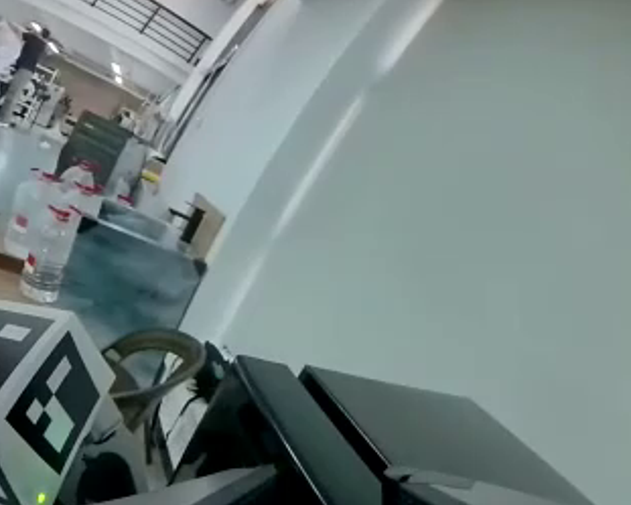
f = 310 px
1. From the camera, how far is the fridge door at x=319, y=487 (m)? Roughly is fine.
Roughly 0.1m
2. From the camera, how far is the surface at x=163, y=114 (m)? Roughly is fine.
Roughly 5.2m
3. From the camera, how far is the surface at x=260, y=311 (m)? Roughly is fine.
Roughly 1.2m
